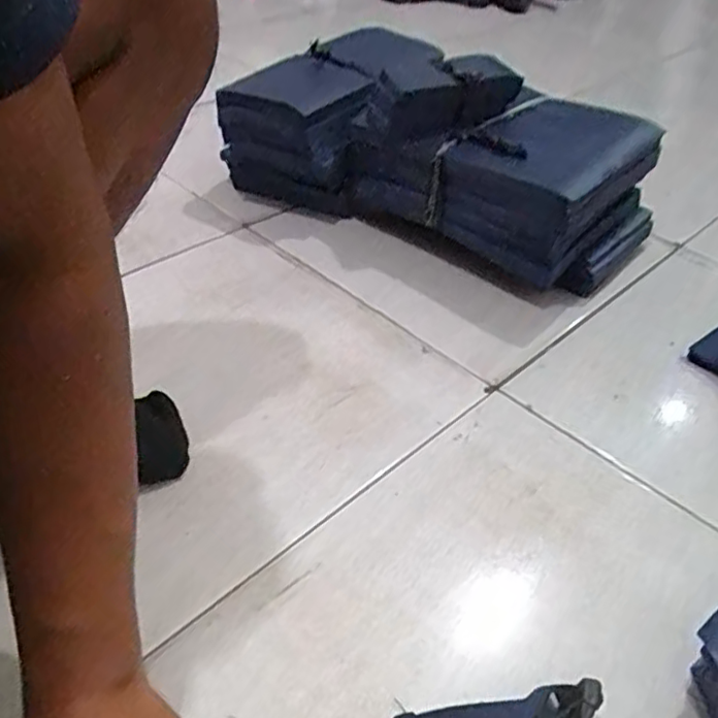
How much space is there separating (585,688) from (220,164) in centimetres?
73.3

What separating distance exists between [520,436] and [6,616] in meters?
0.417

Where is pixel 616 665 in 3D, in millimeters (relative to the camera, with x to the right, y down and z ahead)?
(171, 204, 427)

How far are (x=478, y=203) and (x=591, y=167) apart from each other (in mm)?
136

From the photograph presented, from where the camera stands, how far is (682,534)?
0.502 meters

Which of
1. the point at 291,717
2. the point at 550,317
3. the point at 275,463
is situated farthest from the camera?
the point at 550,317

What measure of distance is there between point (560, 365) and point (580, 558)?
0.213m

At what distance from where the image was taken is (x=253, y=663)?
41.5 cm

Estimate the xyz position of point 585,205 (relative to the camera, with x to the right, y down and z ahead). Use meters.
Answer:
(0.210, -0.142, 0.597)

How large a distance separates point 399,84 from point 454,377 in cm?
33.7

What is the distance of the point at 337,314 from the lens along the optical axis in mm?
684

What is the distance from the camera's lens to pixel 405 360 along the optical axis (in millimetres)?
638

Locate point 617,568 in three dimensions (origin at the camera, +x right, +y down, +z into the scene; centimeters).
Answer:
(19.2, 15.6, 47.8)

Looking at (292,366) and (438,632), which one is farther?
(292,366)

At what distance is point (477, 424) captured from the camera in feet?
1.917

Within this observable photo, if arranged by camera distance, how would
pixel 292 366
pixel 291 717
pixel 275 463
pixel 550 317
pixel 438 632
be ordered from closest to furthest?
pixel 291 717, pixel 438 632, pixel 275 463, pixel 292 366, pixel 550 317

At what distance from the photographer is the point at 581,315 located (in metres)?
0.712

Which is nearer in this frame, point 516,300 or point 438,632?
point 438,632

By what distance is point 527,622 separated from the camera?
1.467ft

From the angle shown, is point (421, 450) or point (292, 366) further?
point (292, 366)

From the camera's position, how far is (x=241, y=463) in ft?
1.750

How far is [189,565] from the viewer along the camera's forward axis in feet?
1.510

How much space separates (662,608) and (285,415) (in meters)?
0.329
